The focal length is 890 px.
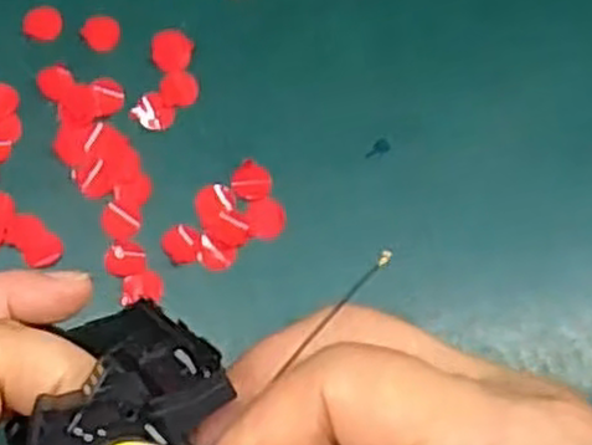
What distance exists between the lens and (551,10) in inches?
16.57

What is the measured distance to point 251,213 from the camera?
0.362 metres

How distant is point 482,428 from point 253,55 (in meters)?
0.239

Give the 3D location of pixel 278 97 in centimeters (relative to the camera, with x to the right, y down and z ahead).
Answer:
(-0.8, -5.3, 37.9)

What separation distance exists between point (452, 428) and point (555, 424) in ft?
0.059

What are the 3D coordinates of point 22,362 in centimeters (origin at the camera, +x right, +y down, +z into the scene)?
(-5.9, 3.1, 18.8)

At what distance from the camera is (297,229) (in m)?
0.365

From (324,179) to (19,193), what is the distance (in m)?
0.125

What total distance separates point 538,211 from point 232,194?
0.125 meters

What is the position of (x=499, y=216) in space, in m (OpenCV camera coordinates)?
(0.080, -0.003, 0.389)

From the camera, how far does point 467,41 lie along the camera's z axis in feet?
1.342

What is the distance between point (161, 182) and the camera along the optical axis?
35.8cm

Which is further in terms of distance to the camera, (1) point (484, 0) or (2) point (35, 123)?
(1) point (484, 0)

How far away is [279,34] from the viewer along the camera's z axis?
38.8 centimetres

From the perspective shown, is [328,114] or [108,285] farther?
[328,114]

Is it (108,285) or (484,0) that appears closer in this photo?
(108,285)

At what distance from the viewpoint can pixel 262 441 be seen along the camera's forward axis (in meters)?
0.193

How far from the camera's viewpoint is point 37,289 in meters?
0.236

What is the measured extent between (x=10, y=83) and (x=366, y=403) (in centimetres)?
23.7

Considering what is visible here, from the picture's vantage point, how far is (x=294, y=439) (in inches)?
7.52

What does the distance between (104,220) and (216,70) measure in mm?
83
